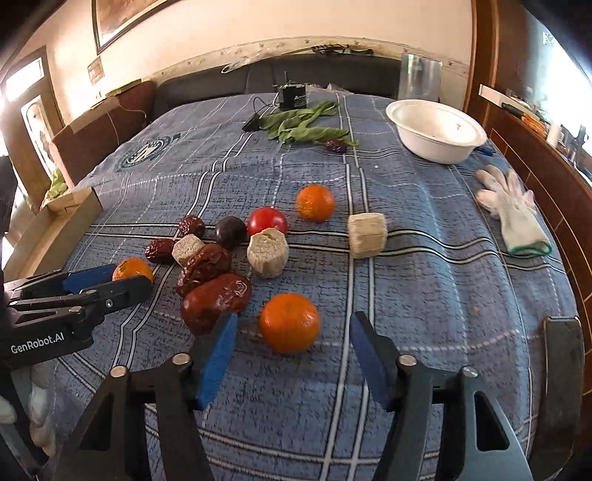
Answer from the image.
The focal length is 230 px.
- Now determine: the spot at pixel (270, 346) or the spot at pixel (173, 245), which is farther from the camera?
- the spot at pixel (173, 245)
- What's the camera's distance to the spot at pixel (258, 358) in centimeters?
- 12.2 cm
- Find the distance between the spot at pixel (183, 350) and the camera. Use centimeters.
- 12.5 cm
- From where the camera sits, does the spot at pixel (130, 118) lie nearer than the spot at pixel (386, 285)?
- nope
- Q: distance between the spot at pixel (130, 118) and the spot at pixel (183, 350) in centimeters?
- 182.4 cm
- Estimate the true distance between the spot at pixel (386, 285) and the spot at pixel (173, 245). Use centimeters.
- 16.7 cm
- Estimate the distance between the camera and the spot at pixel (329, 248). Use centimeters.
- 17.0 cm
